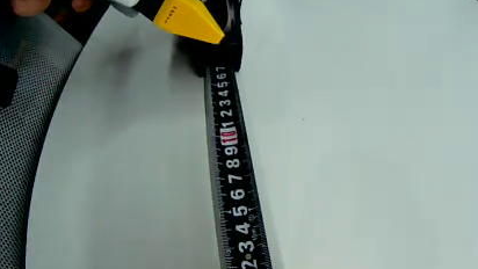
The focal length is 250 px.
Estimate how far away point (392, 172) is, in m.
0.15
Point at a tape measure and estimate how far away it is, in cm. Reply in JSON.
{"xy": [240, 226], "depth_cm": 12.8}
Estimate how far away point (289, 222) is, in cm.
14.3
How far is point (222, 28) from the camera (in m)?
0.17
